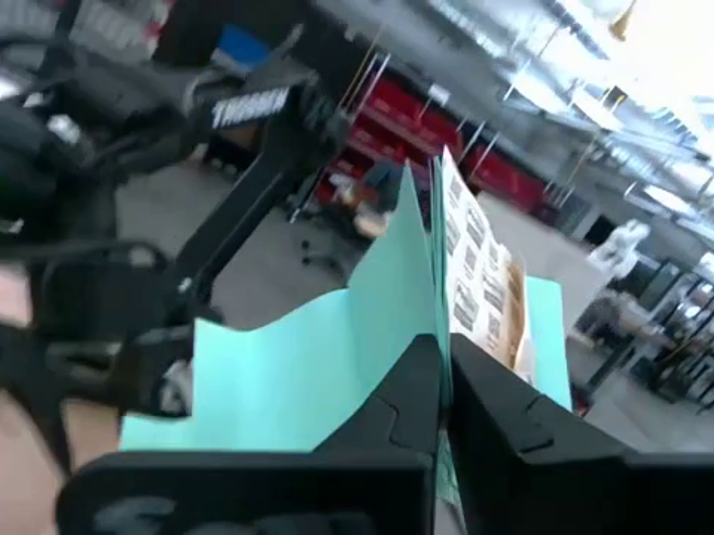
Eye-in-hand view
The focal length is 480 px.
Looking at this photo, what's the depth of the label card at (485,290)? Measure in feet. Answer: 0.4ft.
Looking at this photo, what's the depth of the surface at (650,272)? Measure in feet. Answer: 15.5ft.
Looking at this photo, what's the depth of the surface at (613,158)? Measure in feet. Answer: 16.2ft.
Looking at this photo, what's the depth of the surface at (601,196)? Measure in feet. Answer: 16.4ft.
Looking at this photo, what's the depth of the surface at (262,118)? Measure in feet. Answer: 1.5ft.
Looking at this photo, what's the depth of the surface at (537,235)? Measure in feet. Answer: 1.4ft.
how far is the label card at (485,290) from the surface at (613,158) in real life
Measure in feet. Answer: 18.6ft.
